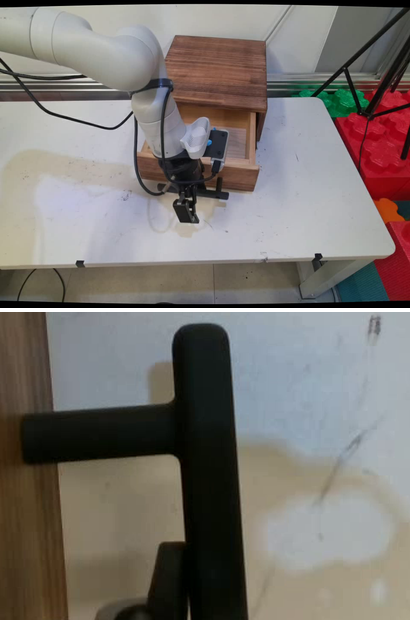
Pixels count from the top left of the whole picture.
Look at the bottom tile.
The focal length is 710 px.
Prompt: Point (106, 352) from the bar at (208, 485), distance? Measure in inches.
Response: 3.8 inches

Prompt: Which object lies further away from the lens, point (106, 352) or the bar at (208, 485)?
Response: Point (106, 352)

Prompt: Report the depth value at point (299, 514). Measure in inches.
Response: 10.2 inches

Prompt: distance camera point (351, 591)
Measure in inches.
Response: 10.3 inches

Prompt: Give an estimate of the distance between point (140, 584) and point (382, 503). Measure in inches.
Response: 3.7 inches

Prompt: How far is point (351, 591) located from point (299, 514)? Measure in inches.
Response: 1.3 inches

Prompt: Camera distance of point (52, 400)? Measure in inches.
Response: 9.9 inches

